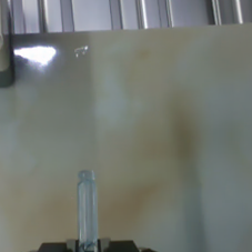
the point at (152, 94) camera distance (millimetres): 395
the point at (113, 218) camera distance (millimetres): 372
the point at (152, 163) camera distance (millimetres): 384
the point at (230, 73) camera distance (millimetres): 407
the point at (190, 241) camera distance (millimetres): 377
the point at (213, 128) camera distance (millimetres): 396
